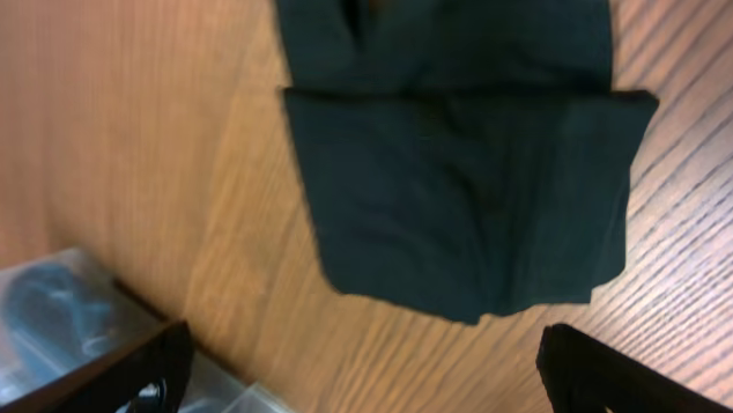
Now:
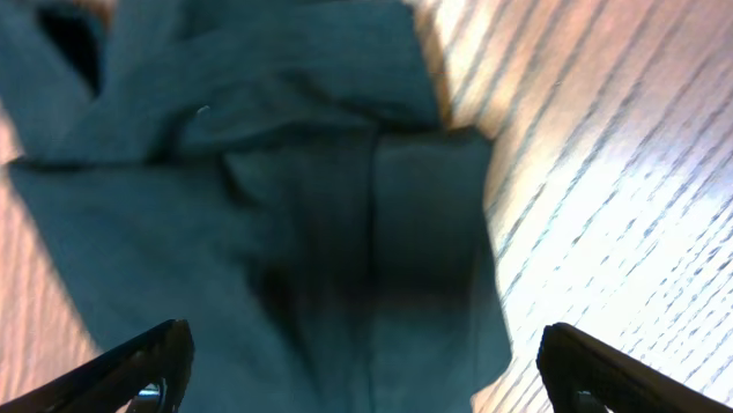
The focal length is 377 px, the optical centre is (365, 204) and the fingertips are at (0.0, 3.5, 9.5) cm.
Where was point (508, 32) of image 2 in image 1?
[676, 22]
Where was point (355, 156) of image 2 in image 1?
[552, 107]
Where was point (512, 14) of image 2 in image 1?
[683, 9]
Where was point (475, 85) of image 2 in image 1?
[640, 59]
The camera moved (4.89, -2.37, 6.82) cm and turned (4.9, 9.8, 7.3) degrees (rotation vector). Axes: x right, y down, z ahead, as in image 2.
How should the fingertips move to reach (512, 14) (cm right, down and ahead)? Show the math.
In image 1: (683, 9)
Lens distortion: too large to triangulate
Depth ~ 11.3 cm
Right of the camera = (x - centre x) * depth / focal length = (512 - 365) * 11.3 / 377 = 4.4 cm
Down from the camera = (y - centre y) * depth / focal length = (14 - 204) * 11.3 / 377 = -5.7 cm
From the fingertips = (right, down, depth) - fingertips = (4.4, -5.7, 11.3) - (0.0, 3.5, 9.5) = (4.4, -9.2, 1.8) cm
Would closing now pinch that exact spot? no
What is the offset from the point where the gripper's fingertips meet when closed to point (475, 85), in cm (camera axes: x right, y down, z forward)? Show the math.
In image 1: (640, 59)
Lens distortion: small
With the camera's turn undone = (640, 59) rotated by (-4.9, -9.8, -7.3) degrees = (530, 81)
Disparity in x = 530 - 475 = 55 px
Pixels from centre = 530 - 365 = 165 px
Depth = (focal length * move right - pixels from centre * move ahead) / disparity = (377 * 4.89 - 165 * 6.82) / 55 = (1843.53 - 1125.3) / 55 = 718.23 / 55 = 13.1 cm
Right of the camera = (x - centre x) * depth / focal length = (475 - 365) * 13.1 / 377 = 3.8 cm
Down from the camera = (y - centre y) * depth / focal length = (85 - 204) * 13.1 / 377 = -4.1 cm
From the fingertips = (right, down, depth) - fingertips = (3.8, -4.1, 13.1) - (0.0, 3.5, 9.5) = (3.8, -7.6, 3.6) cm
Would closing now pinch that exact spot? no
